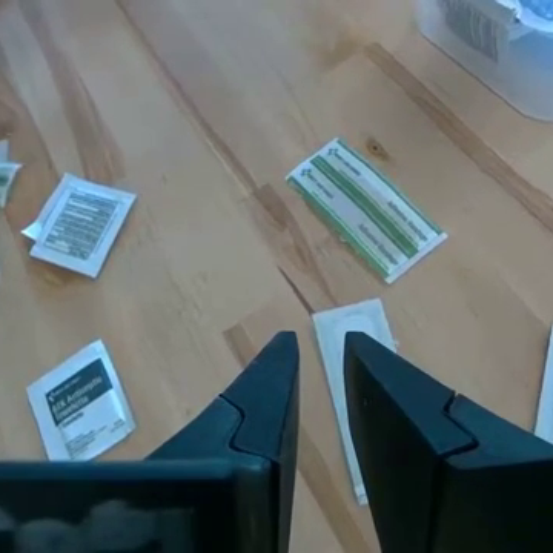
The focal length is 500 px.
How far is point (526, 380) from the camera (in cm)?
22.0
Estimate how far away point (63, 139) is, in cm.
34.1
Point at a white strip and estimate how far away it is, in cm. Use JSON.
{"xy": [358, 317], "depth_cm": 24.8}
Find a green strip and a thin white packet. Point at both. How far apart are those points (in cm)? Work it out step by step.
Green strip: pixel (363, 200), depth ~ 27.2 cm
Thin white packet: pixel (79, 401), depth ~ 26.3 cm
Offset across the image ~ 18.6 cm
Depth offset = 27.2 - 26.3 = 0.9 cm
Straight-line distance = sqrt(offset across the image**2 + depth offset**2) = sqrt(18.6**2 + 0.9**2) = 18.6 cm
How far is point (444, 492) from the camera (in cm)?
6.1
